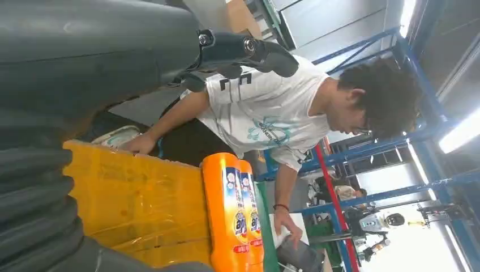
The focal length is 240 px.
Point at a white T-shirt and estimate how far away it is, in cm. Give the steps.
Position in the image: (257, 117)
Opposite edges: (208, 93), (326, 120)
Apparent size = sqrt((326 - 208)^2 + (120 - 93)^2) = 121 px
Physical size ≈ 35.8 cm
Depth = focal length * physical size / apparent size = 240 * 35.8 / 121 = 71.0 cm
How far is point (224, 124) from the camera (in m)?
0.76
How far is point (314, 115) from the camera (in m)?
0.72
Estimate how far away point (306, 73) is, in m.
0.68
